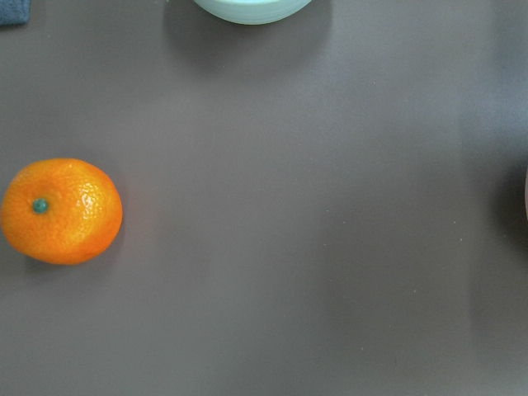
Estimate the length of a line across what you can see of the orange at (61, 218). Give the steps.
True size: about 6.7 cm
Edges: (61, 158), (61, 263)
Size in pixels = 263 - 158 = 105 px
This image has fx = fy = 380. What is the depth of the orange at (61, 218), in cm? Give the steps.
Distance = focal length * true size / size in pixels = 380 * 6.7 / 105 = 24.2 cm
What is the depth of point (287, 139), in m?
0.291
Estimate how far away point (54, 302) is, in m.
0.278
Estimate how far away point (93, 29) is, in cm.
31.7
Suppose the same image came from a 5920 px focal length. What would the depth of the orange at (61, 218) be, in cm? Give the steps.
Distance = focal length * true size / size in pixels = 5920 * 6.7 / 105 = 377.8 cm
